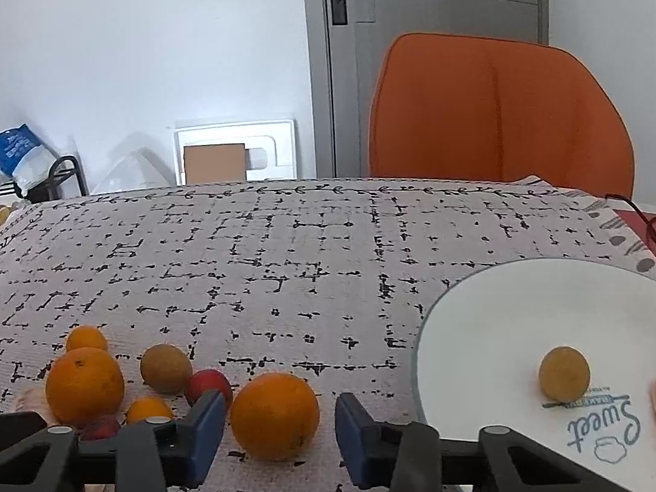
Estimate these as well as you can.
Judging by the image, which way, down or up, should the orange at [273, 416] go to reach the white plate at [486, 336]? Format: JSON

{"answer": "up"}

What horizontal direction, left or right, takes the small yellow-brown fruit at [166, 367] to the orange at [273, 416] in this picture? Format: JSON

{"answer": "right"}

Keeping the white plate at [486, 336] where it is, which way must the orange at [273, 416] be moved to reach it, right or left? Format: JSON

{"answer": "right"}

